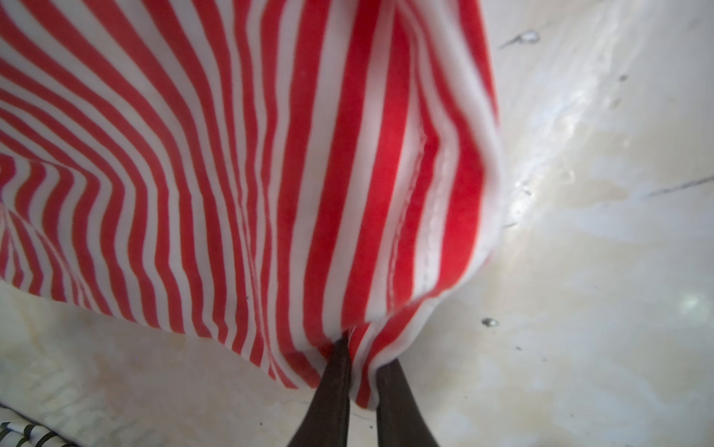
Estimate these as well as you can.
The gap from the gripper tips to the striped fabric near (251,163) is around 3.0 inches.
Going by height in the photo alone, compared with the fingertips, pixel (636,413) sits lower.
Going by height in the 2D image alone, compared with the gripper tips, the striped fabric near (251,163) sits higher.
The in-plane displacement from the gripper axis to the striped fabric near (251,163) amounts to 1.3 inches left and 2.6 inches up.
